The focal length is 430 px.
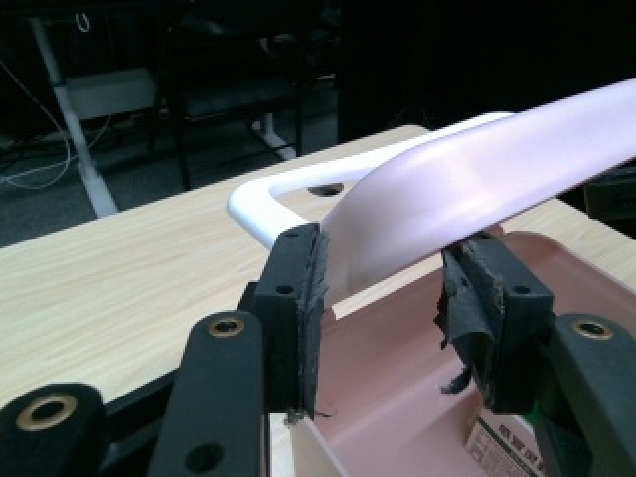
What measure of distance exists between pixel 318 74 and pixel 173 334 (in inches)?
86.66

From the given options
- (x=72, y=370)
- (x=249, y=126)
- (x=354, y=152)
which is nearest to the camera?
(x=72, y=370)

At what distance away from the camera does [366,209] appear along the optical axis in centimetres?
9.8

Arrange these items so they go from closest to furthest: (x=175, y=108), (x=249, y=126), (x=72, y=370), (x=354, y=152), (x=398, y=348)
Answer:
(x=398, y=348) → (x=72, y=370) → (x=354, y=152) → (x=175, y=108) → (x=249, y=126)

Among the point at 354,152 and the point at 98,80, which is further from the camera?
the point at 98,80

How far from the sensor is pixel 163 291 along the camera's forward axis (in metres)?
0.43

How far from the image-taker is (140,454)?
0.204ft

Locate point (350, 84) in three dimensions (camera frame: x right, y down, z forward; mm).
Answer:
(110, -509, 1420)

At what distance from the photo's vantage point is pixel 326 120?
220.4 cm

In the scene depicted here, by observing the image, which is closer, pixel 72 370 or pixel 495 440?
pixel 495 440

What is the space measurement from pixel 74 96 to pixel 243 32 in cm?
66.1

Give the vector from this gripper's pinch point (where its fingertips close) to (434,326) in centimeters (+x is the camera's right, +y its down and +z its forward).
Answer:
(6.9, 5.8, 20.3)

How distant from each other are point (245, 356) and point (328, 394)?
9.74 inches

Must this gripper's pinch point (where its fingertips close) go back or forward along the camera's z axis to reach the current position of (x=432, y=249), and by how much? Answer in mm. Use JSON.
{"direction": "back", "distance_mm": 20}

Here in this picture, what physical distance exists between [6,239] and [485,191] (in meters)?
1.71

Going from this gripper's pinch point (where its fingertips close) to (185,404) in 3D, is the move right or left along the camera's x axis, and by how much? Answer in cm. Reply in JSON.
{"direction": "left", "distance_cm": 3.4}

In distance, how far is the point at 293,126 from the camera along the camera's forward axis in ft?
6.83

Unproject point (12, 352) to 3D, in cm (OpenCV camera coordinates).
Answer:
(-25.4, 9.5, 37.6)

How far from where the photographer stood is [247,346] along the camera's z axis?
65 mm

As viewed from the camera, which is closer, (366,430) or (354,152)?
(366,430)

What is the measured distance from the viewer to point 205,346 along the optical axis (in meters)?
0.07

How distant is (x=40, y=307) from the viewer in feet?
1.36

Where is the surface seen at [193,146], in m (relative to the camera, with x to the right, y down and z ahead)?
(-0.543, -0.407, 1.939)

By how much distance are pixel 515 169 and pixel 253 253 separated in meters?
0.40

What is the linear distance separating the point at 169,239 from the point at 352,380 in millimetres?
288

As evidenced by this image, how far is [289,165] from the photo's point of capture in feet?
2.06

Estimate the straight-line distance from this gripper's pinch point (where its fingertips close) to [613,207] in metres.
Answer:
0.22
